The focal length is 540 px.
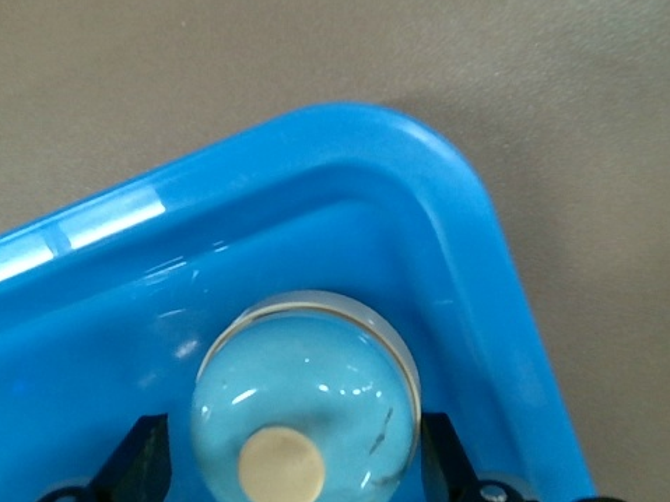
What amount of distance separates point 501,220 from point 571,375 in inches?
1.94

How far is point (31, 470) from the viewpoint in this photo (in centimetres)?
18.1

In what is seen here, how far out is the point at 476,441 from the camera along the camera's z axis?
0.152 meters

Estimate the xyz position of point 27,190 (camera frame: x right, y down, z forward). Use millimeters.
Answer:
(-99, -19, 171)

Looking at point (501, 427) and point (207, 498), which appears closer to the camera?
point (501, 427)

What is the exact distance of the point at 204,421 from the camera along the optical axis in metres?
0.124

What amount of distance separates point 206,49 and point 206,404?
0.328ft

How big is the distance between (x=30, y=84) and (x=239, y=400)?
12.2cm

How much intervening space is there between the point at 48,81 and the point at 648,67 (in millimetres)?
174

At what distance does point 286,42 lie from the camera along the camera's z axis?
0.153 m

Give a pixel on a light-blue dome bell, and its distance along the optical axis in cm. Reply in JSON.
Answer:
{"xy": [305, 416], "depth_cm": 11.7}

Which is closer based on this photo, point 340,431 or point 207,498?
point 340,431

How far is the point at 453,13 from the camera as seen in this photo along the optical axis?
14.6 centimetres

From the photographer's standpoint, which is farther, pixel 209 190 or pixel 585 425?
pixel 585 425

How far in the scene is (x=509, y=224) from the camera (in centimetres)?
15.2

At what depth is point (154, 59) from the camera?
0.159 m

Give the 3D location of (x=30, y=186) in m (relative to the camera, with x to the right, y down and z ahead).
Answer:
(-0.097, -0.021, 0.170)

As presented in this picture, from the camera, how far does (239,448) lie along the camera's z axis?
120 millimetres
